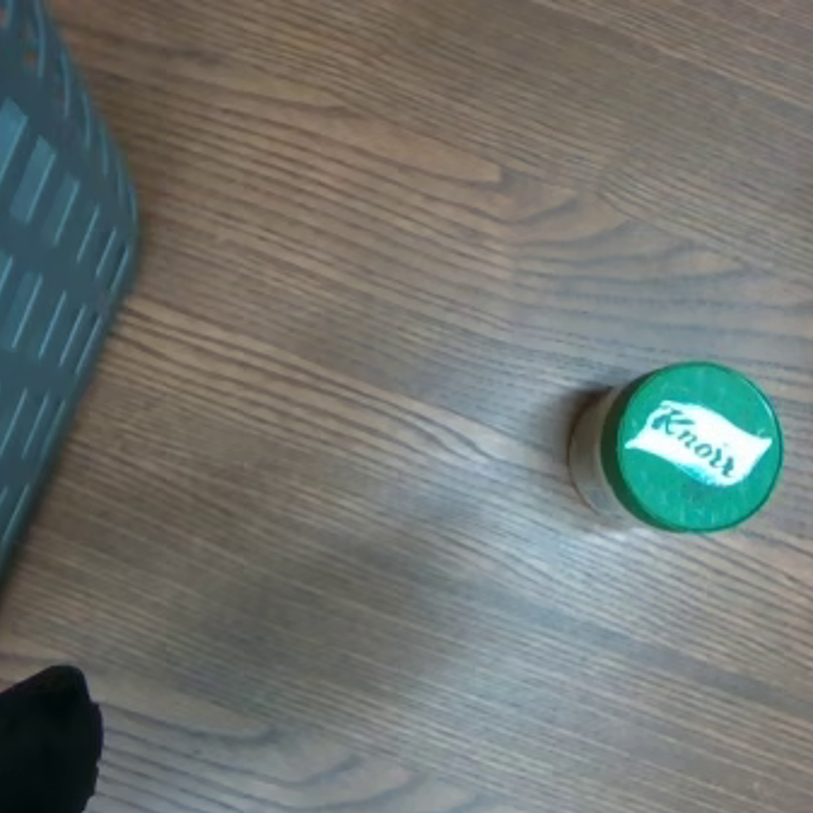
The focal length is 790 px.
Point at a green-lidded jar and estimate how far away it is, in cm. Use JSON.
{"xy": [676, 457], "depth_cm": 29.4}
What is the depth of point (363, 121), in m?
0.380
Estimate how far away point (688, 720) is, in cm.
37.3
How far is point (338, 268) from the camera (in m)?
0.373
